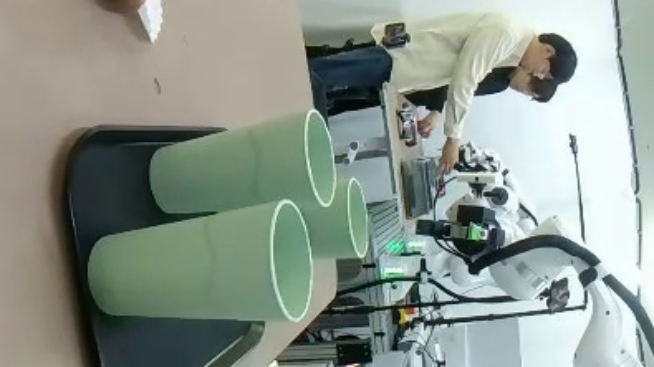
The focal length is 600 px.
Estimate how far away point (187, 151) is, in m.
0.515
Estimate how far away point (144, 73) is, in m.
0.572
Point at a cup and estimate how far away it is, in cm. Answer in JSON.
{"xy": [237, 263], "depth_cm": 38.1}
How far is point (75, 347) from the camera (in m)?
0.433
